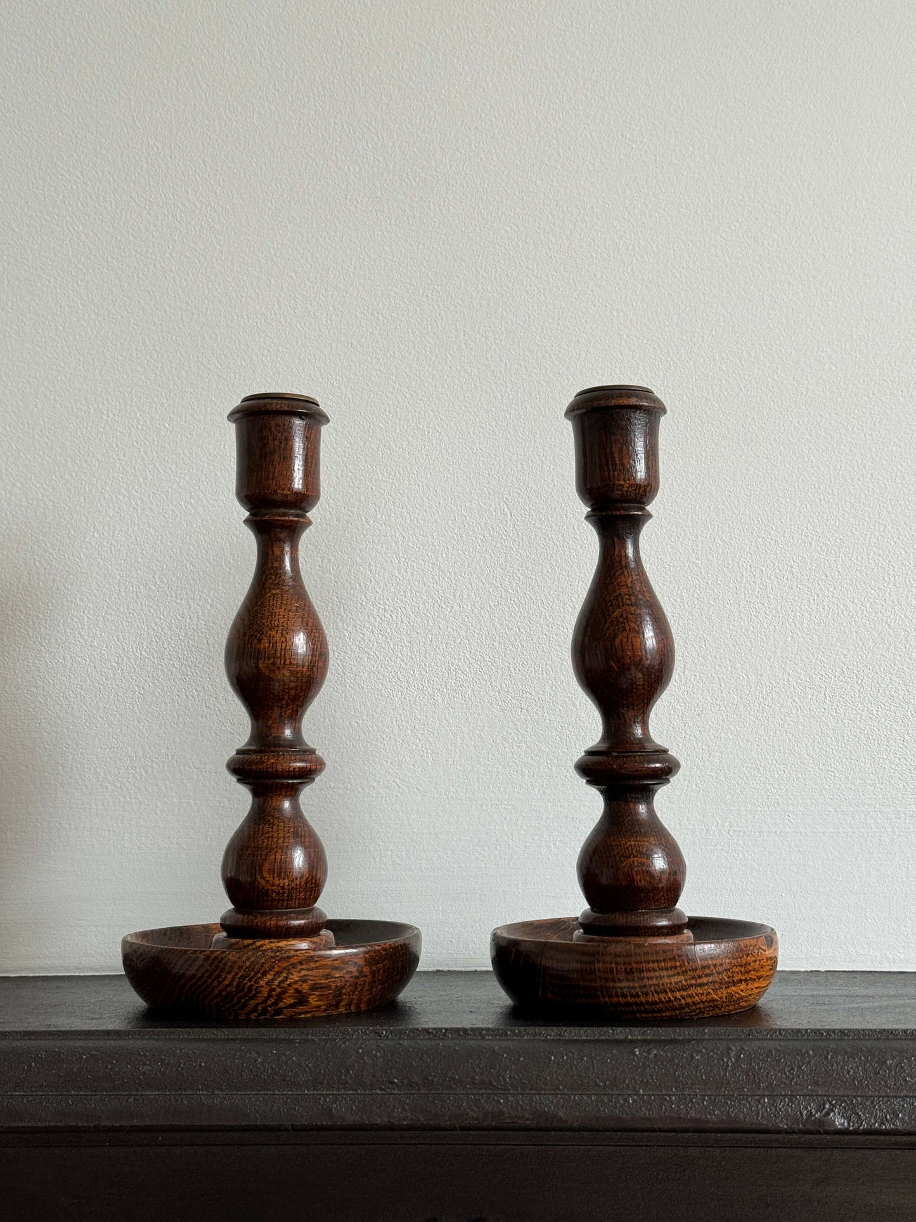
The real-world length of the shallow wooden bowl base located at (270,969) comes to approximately 0.115 m.
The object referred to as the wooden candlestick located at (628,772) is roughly 0.257 m long.
